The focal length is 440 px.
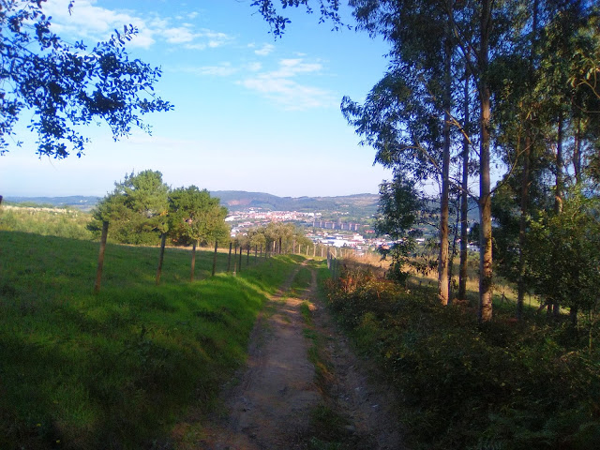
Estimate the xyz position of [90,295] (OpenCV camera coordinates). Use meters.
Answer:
(-3.97, 1.34, 8.28)

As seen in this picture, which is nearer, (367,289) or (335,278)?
(367,289)

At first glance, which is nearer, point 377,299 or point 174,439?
point 174,439

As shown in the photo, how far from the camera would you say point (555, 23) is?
11.2m

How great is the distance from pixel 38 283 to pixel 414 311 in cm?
890

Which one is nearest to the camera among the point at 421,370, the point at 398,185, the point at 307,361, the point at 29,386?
the point at 29,386

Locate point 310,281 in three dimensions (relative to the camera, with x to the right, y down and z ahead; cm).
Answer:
(71, 375, 2886)

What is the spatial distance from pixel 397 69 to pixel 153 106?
31.8 feet

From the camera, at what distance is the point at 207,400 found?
20.7 ft

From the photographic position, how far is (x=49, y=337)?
5.75 meters

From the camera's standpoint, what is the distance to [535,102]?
35.3 ft

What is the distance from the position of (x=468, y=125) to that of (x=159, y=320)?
10894 millimetres

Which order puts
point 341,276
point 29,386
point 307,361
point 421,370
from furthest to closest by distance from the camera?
point 341,276
point 307,361
point 421,370
point 29,386

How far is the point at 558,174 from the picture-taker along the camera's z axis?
1348 cm

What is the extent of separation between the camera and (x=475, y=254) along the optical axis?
1747cm

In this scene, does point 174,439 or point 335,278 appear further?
point 335,278

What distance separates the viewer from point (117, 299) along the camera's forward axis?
28.5ft

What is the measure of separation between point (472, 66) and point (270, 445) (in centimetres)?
989

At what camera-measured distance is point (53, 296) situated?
310 inches

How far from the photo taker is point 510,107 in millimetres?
10711

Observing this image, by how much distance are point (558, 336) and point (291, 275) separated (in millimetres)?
24028

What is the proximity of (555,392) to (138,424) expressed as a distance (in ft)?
15.3

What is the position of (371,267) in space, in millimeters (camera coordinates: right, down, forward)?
(4137, 2460, 25203)
